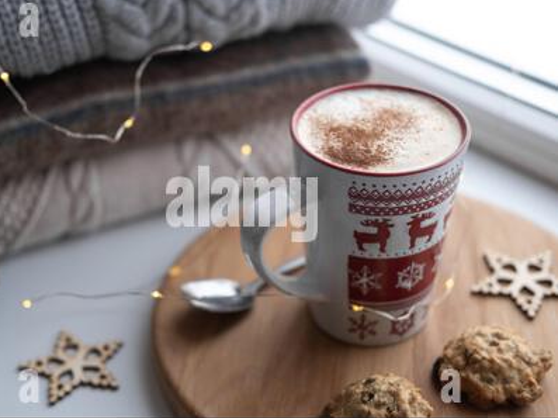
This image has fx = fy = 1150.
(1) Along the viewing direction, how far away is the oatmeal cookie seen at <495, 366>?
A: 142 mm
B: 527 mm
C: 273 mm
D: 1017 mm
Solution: B
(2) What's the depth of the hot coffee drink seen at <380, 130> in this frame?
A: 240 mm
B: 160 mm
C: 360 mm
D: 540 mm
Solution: D
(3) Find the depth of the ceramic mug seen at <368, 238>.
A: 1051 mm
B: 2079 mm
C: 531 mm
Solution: C
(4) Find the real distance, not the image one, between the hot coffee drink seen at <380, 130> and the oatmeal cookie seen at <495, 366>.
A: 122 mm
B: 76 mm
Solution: A
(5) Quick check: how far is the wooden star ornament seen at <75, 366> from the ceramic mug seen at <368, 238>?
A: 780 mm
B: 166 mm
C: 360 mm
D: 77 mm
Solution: B
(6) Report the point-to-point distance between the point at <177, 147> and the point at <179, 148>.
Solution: 1 mm
